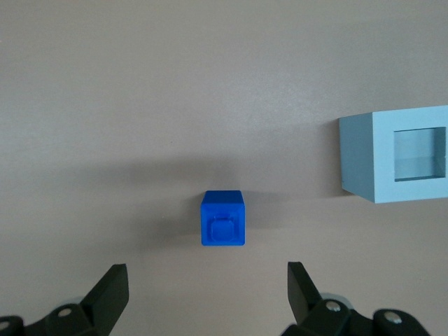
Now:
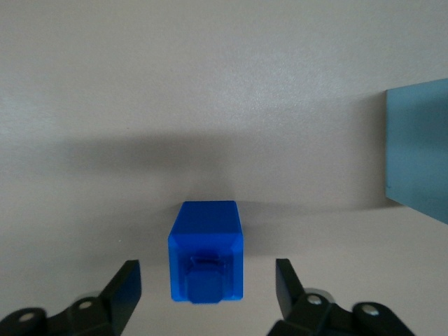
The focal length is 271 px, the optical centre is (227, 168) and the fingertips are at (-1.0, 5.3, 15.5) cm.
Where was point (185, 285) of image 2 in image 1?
[211, 231]
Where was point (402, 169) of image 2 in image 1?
[349, 168]
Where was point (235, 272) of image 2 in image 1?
[240, 227]
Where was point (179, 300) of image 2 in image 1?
[207, 244]
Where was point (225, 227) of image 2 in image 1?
[234, 200]
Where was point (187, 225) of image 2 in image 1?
[211, 200]
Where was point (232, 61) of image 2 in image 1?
[238, 100]
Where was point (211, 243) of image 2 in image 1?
[226, 208]
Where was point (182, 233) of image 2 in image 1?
[208, 203]
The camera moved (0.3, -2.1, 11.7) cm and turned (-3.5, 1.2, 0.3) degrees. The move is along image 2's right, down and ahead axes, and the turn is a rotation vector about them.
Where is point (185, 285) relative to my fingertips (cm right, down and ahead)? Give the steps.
Match in image 1: (211, 231)
Lens distortion: small
Without the rotation = (211, 231) rotated by (3.5, -1.2, -0.3) degrees = (206, 214)
Disparity in y = 214 - 285 = -71 px
Pixels from centre = 214 - 168 = 46 px
Depth = (focal length · move down - pixels from centre · move ahead) / disparity = (271 · (-2.1) - 46 · 11.7) / (-71) = (-569.1 - 538.2) / (-71) = -1107.3 / (-71) = 15.6 cm
Right of the camera = (x - centre x) · depth / focal length = (185 - 227) · 15.6 / 271 = -2.4 cm
Down from the camera = (y - centre y) · depth / focal length = (285 - 168) · 15.6 / 271 = 6.7 cm
Offset = (right, down, depth) - fingertips = (-2.4, 6.7, 15.6) - (-1.0, 5.3, 15.5) = (-1.4, 1.4, 0.1) cm
Would closing now pinch that exact spot? maybe
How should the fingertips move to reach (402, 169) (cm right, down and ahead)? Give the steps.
Match in image 1: (349, 168)
Lens distortion: small
Without the rotation = (349, 168) rotated by (3.5, -1.2, -0.3) degrees = (342, 151)
Disparity in x = 342 - 402 = -60 px
Pixels from centre = 342 - 227 = 115 px
Depth = (focal length · move right - pixels from centre · move ahead) / disparity = (271 · 0.3 - 115 · 11.7) / (-60) = (81.3 - 1345.5) / (-60) = -1264.2 / (-60) = 21.1 cm
Right of the camera ≈ 13.8 cm
Down from the camera ≈ 0.0 cm
Offset = (right, down, depth) - fingertips = (13.8, 0.0, 21.1) - (-1.0, 5.3, 15.5) = (14.8, -5.3, 5.6) cm
Would closing now pinch that exact spot? no
